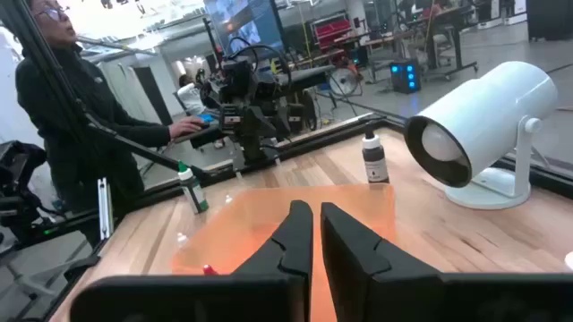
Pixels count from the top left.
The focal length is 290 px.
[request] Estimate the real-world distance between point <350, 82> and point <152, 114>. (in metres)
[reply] The distance from point <350, 82> to point <152, 114> is 3.03m.
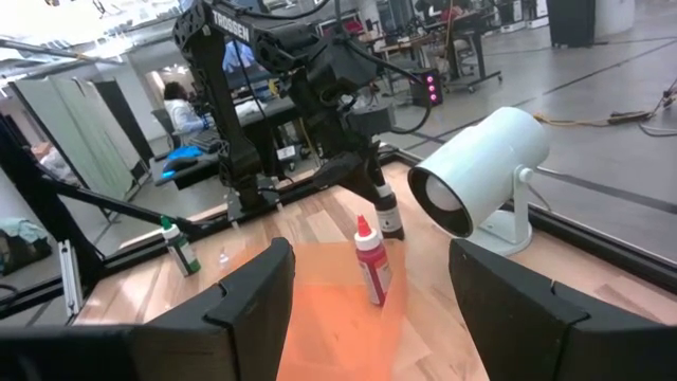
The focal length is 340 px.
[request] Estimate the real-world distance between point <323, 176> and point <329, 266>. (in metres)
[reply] The distance from point <323, 176> to point <329, 266> is 0.13m.
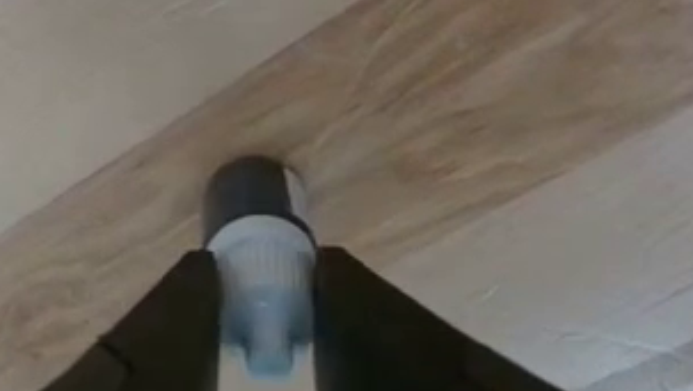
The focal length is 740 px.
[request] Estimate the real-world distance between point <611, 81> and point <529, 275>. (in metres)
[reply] The distance from point <611, 81> to point <529, 275> is 0.04m.
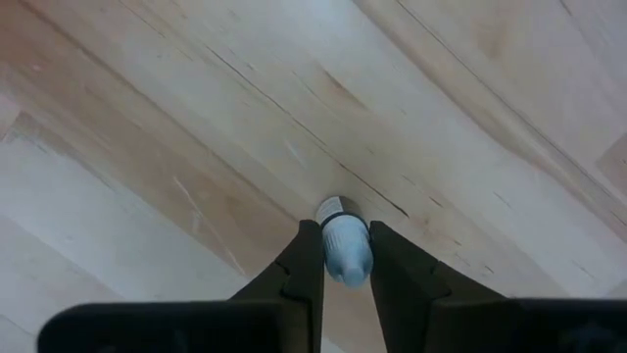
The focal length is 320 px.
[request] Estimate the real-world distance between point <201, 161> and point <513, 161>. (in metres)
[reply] The distance from point <201, 161> to point <513, 161> is 0.13m.
